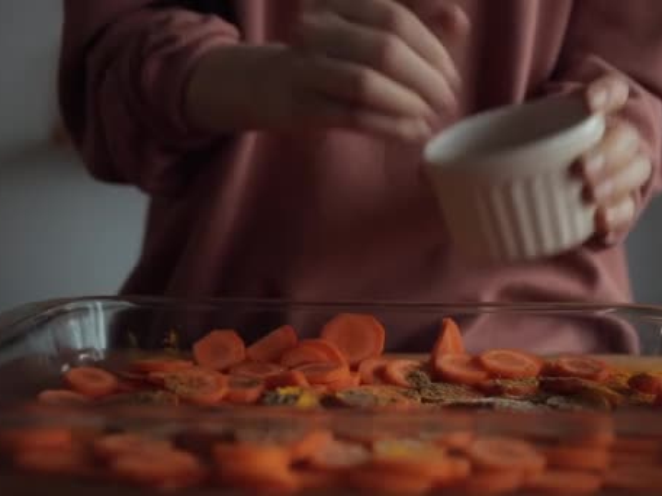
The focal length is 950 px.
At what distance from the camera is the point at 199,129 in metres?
0.56

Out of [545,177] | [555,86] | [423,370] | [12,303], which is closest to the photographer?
[545,177]

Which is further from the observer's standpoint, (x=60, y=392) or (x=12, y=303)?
(x=12, y=303)

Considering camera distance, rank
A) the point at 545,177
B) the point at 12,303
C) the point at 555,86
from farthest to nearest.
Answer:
the point at 12,303, the point at 555,86, the point at 545,177

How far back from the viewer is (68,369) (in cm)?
51

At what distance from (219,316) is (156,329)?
38mm

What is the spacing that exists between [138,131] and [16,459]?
12.2 inches

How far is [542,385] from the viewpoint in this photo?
45cm

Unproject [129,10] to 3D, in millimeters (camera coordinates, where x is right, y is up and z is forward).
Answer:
(-128, 152, 615)

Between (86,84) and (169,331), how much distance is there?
19cm

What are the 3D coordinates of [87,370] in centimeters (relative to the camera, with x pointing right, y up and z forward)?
(-12, -6, 47)

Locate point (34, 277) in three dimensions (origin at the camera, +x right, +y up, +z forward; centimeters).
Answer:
(-41, -4, 133)

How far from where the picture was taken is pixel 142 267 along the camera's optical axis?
25.4 inches

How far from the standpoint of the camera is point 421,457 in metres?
0.30

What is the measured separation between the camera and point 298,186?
0.61 meters

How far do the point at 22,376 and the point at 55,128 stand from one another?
887 mm

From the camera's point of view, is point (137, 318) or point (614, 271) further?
point (614, 271)

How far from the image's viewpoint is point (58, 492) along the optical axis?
1.01 ft

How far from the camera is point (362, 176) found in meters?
0.60

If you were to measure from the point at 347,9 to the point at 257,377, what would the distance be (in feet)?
0.61

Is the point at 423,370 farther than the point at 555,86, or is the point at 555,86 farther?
the point at 555,86

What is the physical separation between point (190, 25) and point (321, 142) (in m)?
0.11

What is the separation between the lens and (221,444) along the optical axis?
30cm
